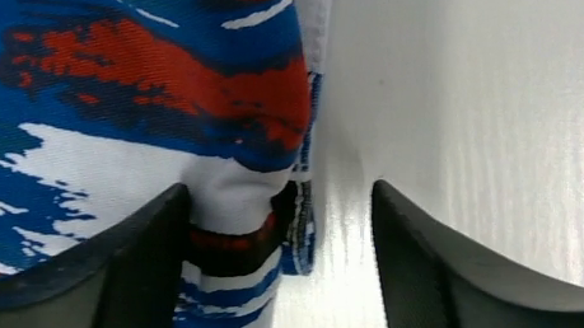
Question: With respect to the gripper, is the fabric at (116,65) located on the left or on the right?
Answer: left

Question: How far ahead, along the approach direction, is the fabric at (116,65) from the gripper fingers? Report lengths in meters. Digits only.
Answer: 0.018

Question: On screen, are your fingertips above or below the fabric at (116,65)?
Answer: below

